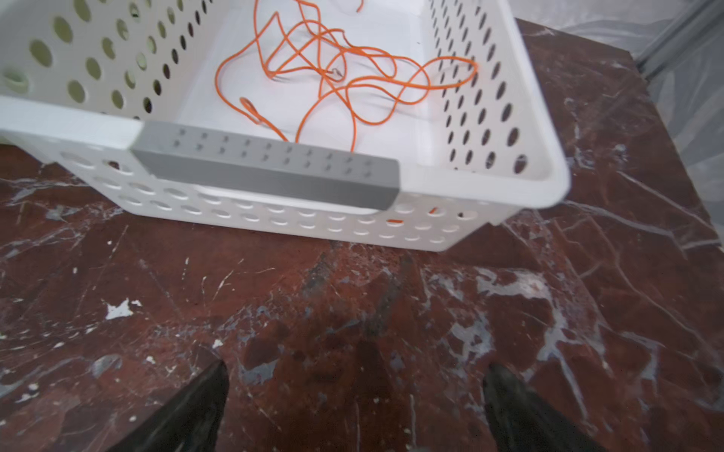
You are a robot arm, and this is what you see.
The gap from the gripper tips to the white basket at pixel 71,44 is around 170 millimetres.
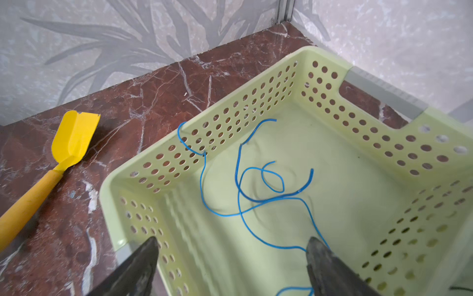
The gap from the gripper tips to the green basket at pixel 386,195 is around 214 millimetres.
